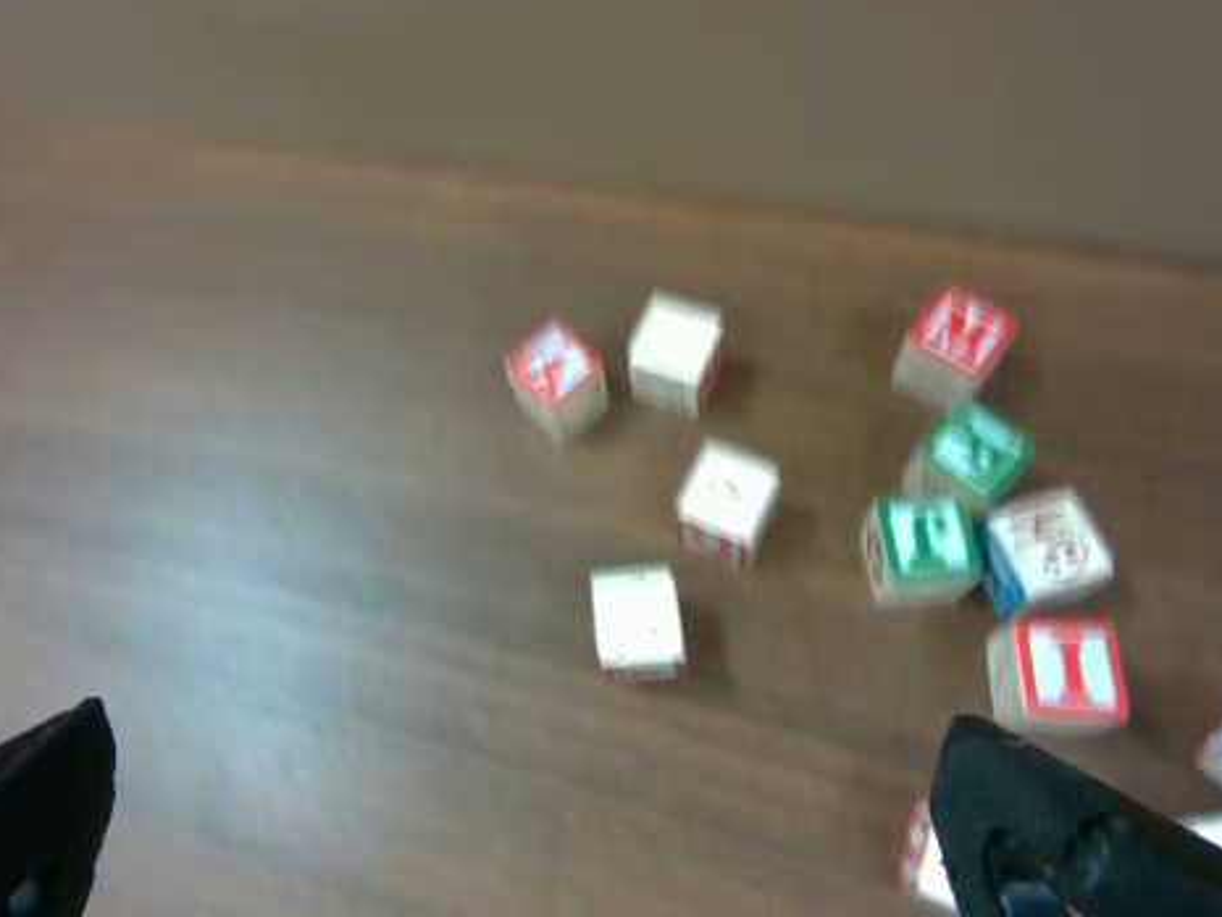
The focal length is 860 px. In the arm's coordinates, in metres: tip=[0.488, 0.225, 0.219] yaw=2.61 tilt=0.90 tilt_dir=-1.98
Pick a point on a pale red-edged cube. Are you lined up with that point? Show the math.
Pale red-edged cube: at (558, 377)
Going straight down, the gripper lands at: (623, 833)
Error right in the picture ≈ -0.018 m
Error up in the picture ≈ 0.169 m
Picture right, in the arm's axes = (cos(yaw), sin(yaw)) = (cos(2.61), sin(2.61)) = (-0.862, 0.507)
Picture up, in the arm's axes = (-sin(yaw), cos(yaw)) = (-0.507, -0.862)
Move = error right · picture right + error up · picture up = -0.018 · (-0.862, 0.507) + 0.169 · (-0.507, -0.862) = (-0.070, -0.155) m
Target = tip + move = (0.488, 0.225) + (-0.070, -0.155) = (0.418, 0.070) m
Length of the move = √((-0.070)² + (-0.155)²) = 0.170 m
Lined up (within 0.02 m)? 0.170 ≥ 0.02, so no
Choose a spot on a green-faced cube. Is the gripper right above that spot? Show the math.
Green-faced cube: at (971, 458)
Going straight down, the gripper lands at: (623, 833)
Error right in the picture ≈ 0.131 m
Error up in the picture ≈ 0.122 m
Picture right, in the arm's axes = (cos(yaw), sin(yaw)) = (cos(2.61), sin(2.61)) = (-0.862, 0.507)
Picture up, in the arm's axes = (-sin(yaw), cos(yaw)) = (-0.507, -0.862)
Move = error right · picture right + error up · picture up = 0.131 · (-0.862, 0.507) + 0.122 · (-0.507, -0.862) = (-0.175, -0.039) m
Target = tip + move = (0.488, 0.225) + (-0.175, -0.039) = (0.313, 0.186) m
Length of the move = √((-0.175)² + (-0.039)²) = 0.179 m
Lined up (within 0.02 m)? 0.179 ≥ 0.02, so no
